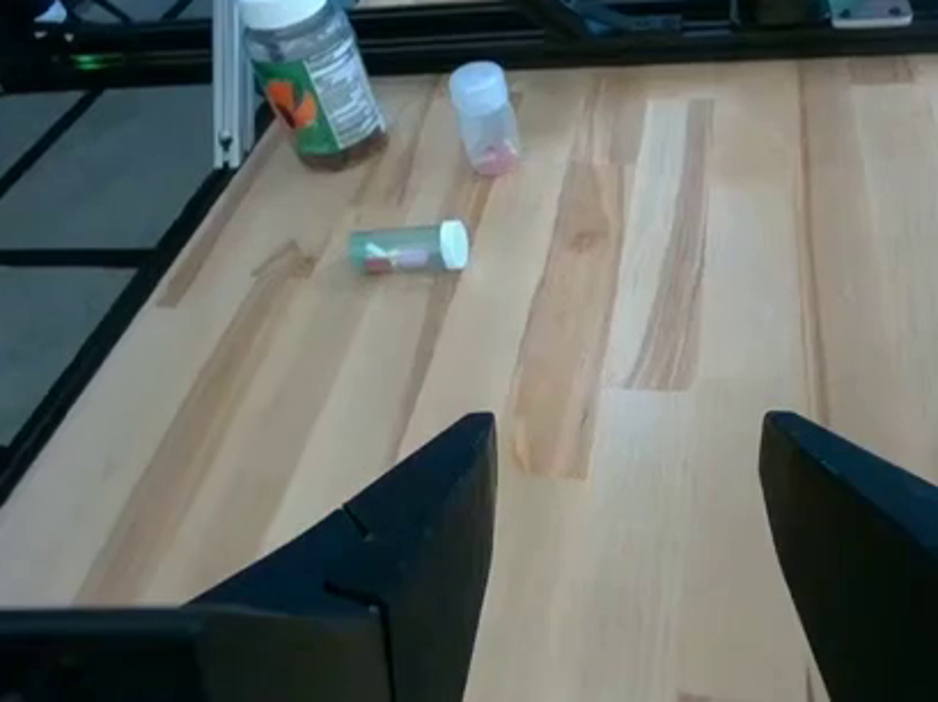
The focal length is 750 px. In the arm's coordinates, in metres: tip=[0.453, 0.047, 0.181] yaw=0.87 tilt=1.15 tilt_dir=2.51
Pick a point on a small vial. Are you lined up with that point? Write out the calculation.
Small vial: pixel (475, 86)
Spot straight below the gripper: below the image
Offset right in the image ≈ -0.085 m
Offset up in the image ≈ 0.330 m
Image right, in the arm's axes = (cos(yaw), sin(yaw)) = (cos(0.87), sin(0.87)) = (0.645, 0.764)
Image up, in the arm's axes = (-sin(yaw), cos(yaw)) = (-0.764, 0.645)
Move = offset right · image right + offset up · image up = -0.085 · (0.645, 0.764) + 0.330 · (-0.764, 0.645) = (-0.307, 0.148) m
Goal = tip + move = (0.453, 0.047) + (-0.307, 0.148) = (0.146, 0.195) m
Length of the move = √((-0.307)² + 0.148²) = 0.341 m
Lined up (within 0.02 m)? 0.341 ≥ 0.02, so no
